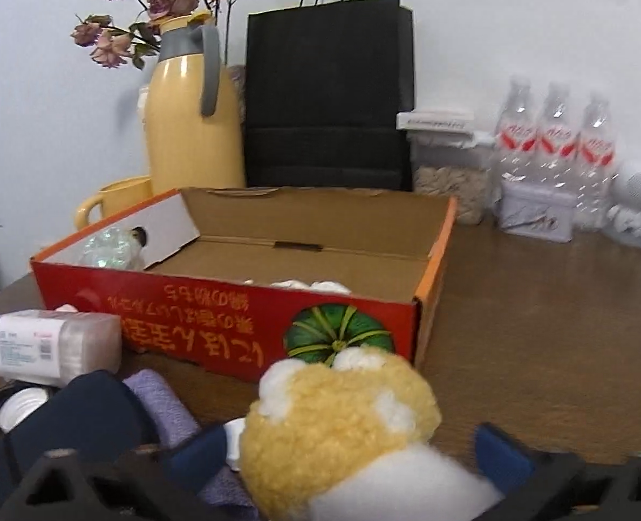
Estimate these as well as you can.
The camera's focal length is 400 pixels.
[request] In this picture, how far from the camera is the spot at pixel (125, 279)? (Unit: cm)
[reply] roughly 23.7 centimeters
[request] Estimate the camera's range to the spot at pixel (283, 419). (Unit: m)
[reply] roughly 0.107 meters
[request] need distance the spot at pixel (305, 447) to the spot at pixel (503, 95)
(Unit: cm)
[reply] roughly 62.2 centimeters
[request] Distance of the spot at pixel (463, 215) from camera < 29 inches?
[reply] yes
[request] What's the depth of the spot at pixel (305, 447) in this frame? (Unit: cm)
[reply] roughly 10.0 centimeters
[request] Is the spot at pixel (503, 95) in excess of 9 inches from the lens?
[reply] yes
